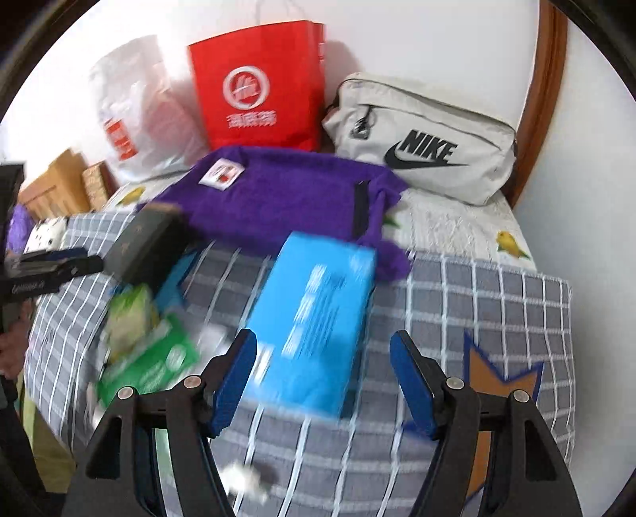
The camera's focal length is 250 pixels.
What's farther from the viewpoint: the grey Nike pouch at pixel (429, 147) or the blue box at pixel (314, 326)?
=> Of the grey Nike pouch at pixel (429, 147) and the blue box at pixel (314, 326), the one sitting further away is the grey Nike pouch.
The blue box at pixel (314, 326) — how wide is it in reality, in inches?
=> Edge to edge, the blue box at pixel (314, 326) spans 3.5 in.
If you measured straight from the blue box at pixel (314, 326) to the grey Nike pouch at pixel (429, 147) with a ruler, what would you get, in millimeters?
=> The 3D distance between the blue box at pixel (314, 326) and the grey Nike pouch at pixel (429, 147) comes to 331 mm.
